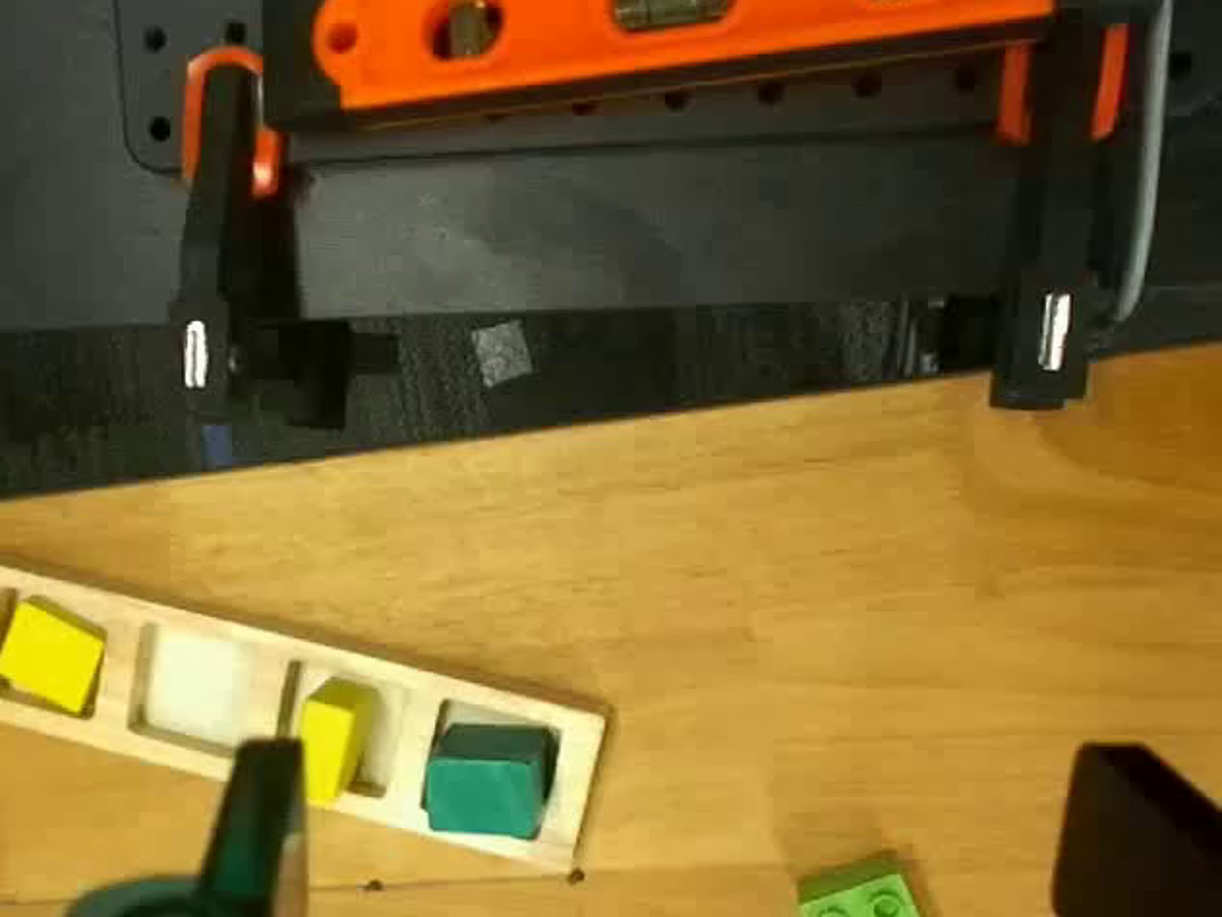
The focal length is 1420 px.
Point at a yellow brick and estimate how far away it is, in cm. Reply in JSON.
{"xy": [53, 647], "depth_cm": 46.5}
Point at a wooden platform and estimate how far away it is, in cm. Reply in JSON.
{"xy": [876, 589], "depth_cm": 41.8}
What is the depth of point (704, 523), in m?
0.425
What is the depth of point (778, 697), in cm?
43.2
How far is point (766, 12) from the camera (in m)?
0.362
